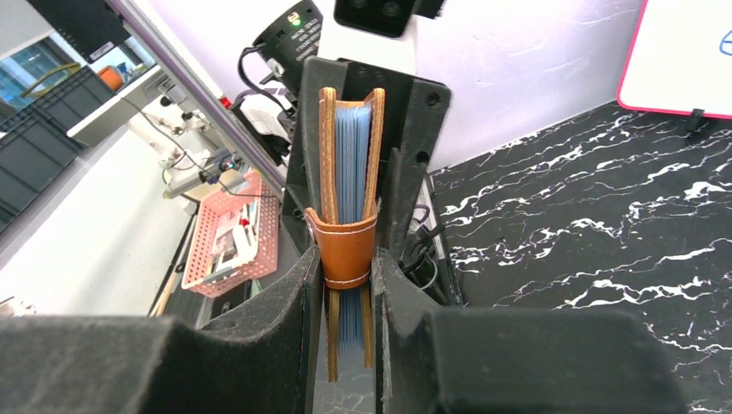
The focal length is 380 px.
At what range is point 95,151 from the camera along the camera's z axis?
2322mm

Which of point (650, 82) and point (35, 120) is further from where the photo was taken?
point (35, 120)

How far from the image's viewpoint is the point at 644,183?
0.553 metres

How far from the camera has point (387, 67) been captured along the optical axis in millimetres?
210

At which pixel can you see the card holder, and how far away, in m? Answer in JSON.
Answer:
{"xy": [343, 250], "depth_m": 0.130}

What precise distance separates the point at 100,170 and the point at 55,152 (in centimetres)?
23.4

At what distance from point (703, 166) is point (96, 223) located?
2588mm

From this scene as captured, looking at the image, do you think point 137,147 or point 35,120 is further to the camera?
point 137,147

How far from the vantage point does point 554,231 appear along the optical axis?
0.571 meters

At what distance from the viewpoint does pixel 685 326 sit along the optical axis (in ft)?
1.353

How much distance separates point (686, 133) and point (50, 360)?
76.8 centimetres

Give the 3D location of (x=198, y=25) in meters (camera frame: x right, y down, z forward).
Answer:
(-0.302, -0.332, 0.664)

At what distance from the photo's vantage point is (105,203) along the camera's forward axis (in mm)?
2206

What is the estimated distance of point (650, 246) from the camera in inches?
19.20

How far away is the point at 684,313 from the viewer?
42.2 centimetres

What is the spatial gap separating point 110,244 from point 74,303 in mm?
371

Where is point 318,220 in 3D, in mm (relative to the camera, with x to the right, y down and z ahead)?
(-17, 3, 131)

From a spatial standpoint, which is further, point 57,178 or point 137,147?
point 137,147
